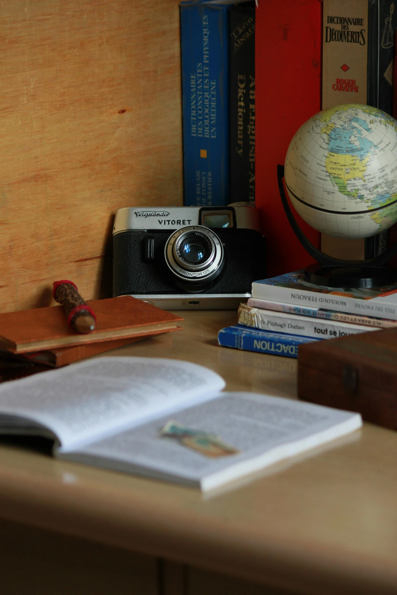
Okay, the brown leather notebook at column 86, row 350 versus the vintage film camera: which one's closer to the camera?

brown leather notebook

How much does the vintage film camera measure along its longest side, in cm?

13.1

